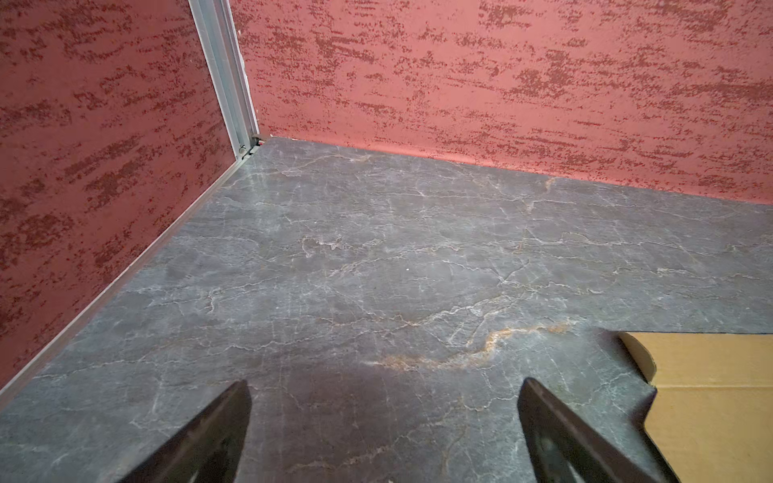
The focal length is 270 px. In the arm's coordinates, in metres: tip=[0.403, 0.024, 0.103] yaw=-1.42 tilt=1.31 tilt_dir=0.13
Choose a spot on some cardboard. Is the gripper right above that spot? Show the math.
Cardboard: pixel (696, 440)
Going straight down, the gripper lands at: (369, 465)
Gap right in the picture ≈ 0.213 m
Gap up in the picture ≈ 0.013 m
Picture right, in the arm's axes = (cos(yaw), sin(yaw)) = (cos(-1.42), sin(-1.42)) = (0.150, -0.989)
Picture up, in the arm's axes = (-sin(yaw), cos(yaw)) = (0.989, 0.150)
Move = gap right * picture right + gap up * picture up = 0.213 * (0.150, -0.989) + 0.013 * (0.989, 0.150) = (0.045, -0.209) m
Goal = tip + move = (0.403, 0.024) + (0.045, -0.209) = (0.448, -0.185) m
Distance to move = sqrt(0.045^2 + (-0.209)^2) = 0.214 m
Lined up (within 0.02 m)? 0.214 >= 0.02, so no
